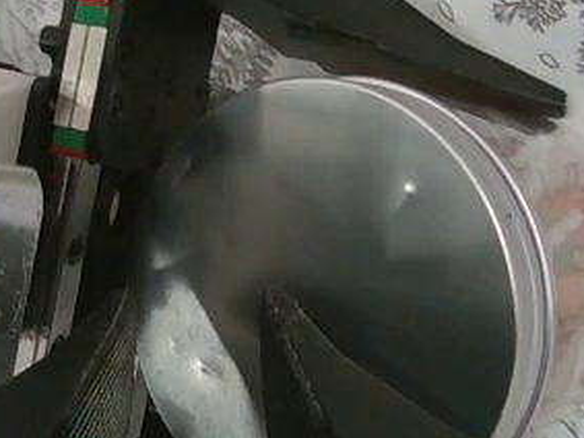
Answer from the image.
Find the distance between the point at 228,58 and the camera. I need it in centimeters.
27.9 centimetres
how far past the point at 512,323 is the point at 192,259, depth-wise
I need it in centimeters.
3.6 centimetres
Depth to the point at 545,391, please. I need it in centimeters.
12.9 centimetres
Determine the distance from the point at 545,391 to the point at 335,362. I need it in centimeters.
4.0 centimetres
